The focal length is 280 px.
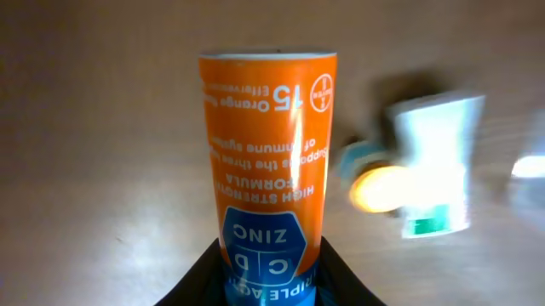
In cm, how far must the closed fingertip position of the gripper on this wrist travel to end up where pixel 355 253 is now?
22.5

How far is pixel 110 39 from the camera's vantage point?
8.11 inches

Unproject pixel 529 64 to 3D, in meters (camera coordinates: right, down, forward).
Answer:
(0.208, -0.073, 0.223)

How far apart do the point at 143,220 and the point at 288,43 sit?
210 millimetres

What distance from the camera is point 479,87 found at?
0.228 metres

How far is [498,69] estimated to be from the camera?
8.80 inches

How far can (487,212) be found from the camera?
276 millimetres

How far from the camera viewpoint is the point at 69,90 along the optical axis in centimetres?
21.9

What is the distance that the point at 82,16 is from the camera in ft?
0.656

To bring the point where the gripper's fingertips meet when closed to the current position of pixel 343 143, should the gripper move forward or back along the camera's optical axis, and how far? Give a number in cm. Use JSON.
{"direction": "forward", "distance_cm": 14.8}

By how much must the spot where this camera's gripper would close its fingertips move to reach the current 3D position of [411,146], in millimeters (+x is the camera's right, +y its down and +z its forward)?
(107, -39, 117)

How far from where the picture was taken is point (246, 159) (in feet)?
0.199

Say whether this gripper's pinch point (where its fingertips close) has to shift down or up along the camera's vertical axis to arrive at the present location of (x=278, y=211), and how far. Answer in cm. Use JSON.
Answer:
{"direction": "up", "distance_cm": 2.0}

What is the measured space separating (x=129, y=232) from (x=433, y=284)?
1.091 feet

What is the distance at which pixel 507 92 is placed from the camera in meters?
0.231

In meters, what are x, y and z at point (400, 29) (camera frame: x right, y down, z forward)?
(0.097, -0.095, 0.210)

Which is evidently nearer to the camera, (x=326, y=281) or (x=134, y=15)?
(x=326, y=281)

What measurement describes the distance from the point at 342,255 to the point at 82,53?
0.976ft

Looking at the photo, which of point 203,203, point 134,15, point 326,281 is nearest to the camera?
point 326,281

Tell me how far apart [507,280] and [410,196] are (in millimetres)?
206

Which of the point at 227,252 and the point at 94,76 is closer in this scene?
the point at 227,252

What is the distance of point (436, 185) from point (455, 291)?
7.08 inches

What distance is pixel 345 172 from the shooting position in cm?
24.8

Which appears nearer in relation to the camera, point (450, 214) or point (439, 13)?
point (439, 13)

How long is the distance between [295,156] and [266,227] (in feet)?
0.061

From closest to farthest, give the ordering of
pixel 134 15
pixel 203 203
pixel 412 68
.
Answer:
pixel 134 15 → pixel 412 68 → pixel 203 203

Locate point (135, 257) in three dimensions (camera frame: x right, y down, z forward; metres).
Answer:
(-0.142, 0.107, 0.282)
